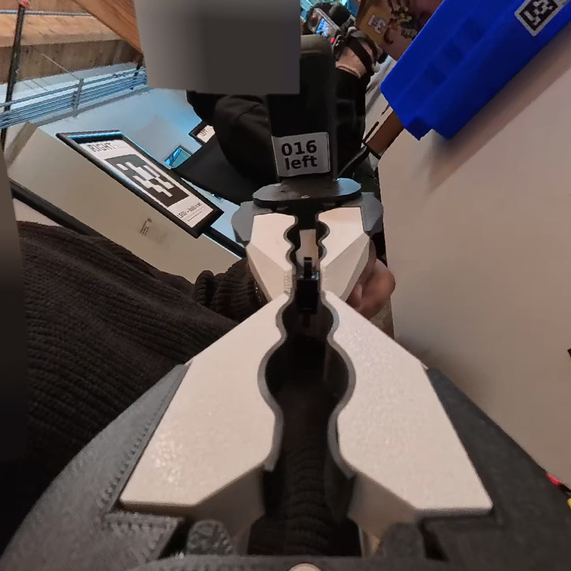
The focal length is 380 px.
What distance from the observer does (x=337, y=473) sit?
7.0 centimetres

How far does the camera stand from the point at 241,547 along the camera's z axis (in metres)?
0.173

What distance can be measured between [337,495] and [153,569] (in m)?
0.037

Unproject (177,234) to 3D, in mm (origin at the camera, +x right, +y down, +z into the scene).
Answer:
(-1032, -463, 3866)

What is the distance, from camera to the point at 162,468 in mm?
68

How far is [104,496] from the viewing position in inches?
2.49

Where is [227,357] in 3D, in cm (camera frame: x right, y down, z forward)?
(-1.5, 1.9, 9.7)

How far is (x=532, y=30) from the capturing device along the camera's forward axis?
371mm

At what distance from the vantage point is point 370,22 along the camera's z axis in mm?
483

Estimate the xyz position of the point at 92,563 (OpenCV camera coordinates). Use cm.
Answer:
(-2.8, 4.1, 5.3)

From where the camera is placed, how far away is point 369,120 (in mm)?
875

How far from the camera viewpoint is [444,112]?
17.13 inches

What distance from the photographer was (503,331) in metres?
0.205

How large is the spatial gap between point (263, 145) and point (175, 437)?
103.9 cm
